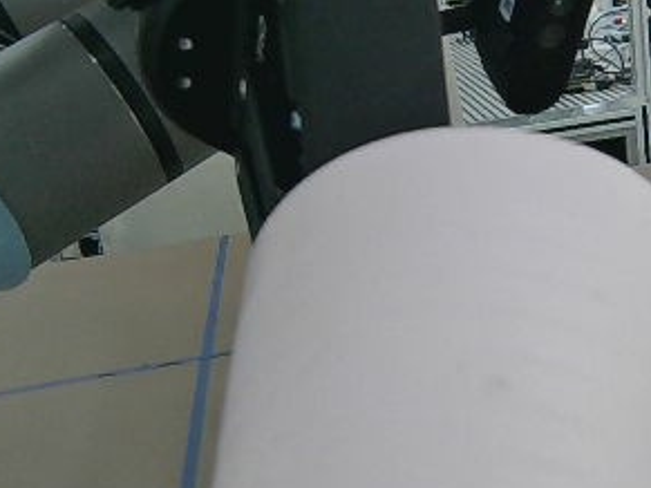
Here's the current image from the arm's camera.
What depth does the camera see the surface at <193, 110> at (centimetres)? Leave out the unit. 31.4
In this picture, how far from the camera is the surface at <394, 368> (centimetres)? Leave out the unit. 14.6
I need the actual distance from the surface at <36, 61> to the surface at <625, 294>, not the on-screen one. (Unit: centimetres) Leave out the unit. 28.6
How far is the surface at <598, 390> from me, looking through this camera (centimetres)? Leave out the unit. 14.5
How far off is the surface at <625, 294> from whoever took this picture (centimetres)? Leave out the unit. 15.7
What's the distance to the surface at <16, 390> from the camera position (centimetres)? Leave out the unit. 97.9
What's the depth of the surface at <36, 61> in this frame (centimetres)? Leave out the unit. 39.0
